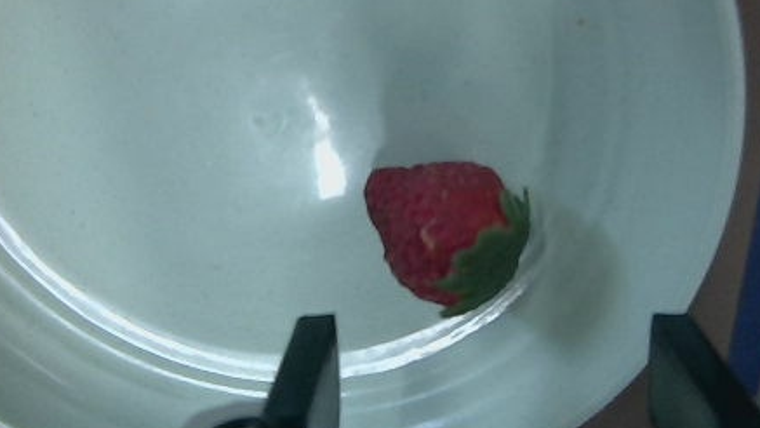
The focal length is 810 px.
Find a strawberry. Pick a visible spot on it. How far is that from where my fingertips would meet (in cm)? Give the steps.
Where the fingertips would meet: pixel (495, 356), depth ≈ 15.9 cm
Strawberry: pixel (451, 227), depth ≈ 16.6 cm
Ahead = object depth - fingertip depth = 16.6 - 15.9 = 0.7 cm
Right of the fingertips ≈ -0.8 cm
Down from the fingertips ≈ -2.5 cm
Distance = √(ahead² + right² + down²) = √(0.7² + (-0.8)² + (-2.5)²) = 2.7 cm
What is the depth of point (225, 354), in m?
0.208
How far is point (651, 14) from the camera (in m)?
0.150
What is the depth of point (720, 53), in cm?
14.5
